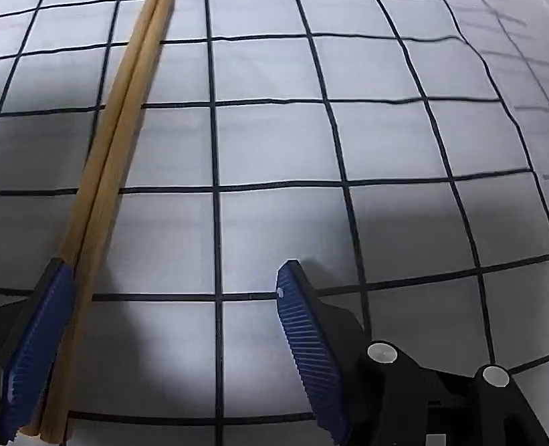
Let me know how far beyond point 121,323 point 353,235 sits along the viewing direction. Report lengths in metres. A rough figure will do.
0.02 m
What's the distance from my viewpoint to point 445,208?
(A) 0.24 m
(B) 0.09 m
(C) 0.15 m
C
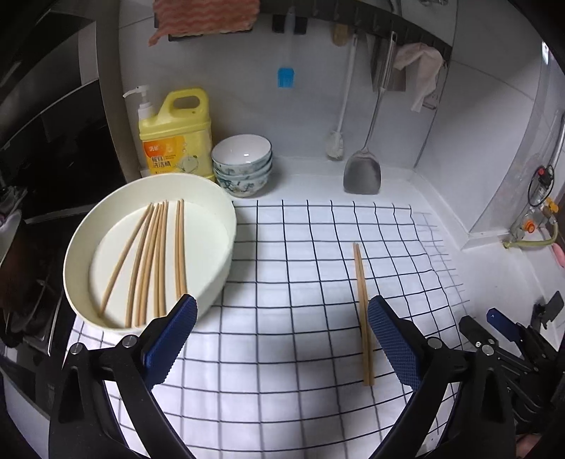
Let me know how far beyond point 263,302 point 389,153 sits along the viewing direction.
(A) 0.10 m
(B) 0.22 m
B
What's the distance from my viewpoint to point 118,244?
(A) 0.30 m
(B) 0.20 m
A
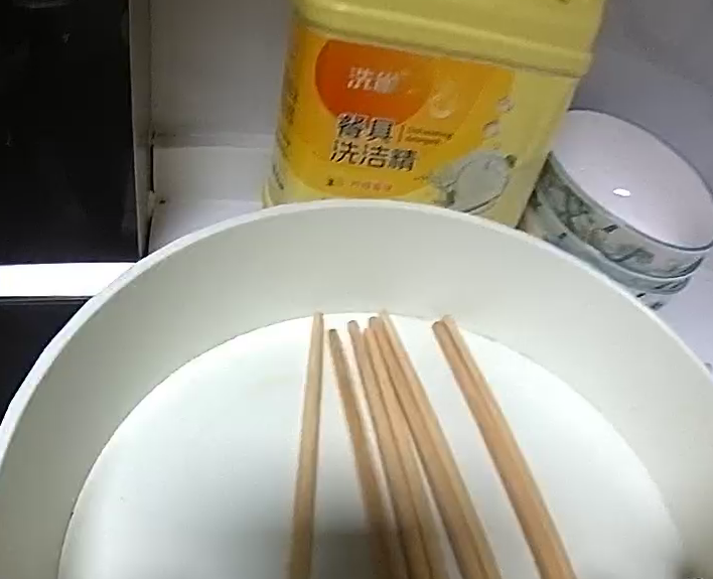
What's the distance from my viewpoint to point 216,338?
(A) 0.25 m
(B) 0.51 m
A
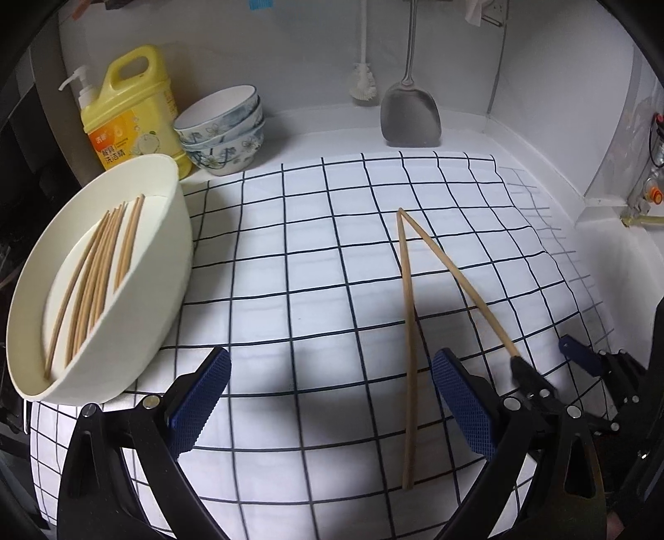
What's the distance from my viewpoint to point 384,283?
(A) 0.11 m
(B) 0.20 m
B
